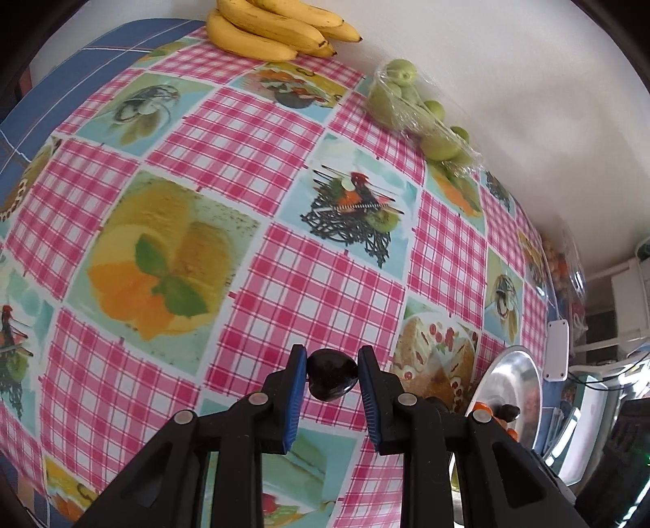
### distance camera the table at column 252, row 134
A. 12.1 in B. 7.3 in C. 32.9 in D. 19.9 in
B

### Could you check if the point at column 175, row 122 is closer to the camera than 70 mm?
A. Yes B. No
B

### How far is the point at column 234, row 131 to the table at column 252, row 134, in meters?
0.017 m

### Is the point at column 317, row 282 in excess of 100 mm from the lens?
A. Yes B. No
A

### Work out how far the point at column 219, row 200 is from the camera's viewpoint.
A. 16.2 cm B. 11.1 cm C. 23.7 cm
A

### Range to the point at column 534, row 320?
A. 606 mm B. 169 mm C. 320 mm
C

